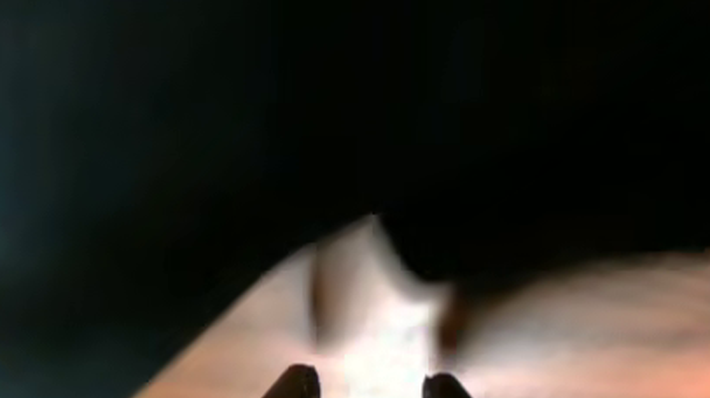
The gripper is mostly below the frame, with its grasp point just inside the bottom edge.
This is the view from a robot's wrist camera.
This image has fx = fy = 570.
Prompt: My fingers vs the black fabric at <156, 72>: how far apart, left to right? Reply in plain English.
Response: To line the gripper up with the black fabric at <156, 72>, it needs to move 0.032 metres to the left.

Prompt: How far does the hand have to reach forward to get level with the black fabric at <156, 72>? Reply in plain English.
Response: Projected onto the approach axis, the distance from the fingertips to the black fabric at <156, 72> comes to 0.013 metres.

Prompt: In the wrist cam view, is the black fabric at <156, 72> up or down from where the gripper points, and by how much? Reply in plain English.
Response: Looking through the wrist camera, the vertical separation between the gripper's forward line and the black fabric at <156, 72> is 0.052 metres up.

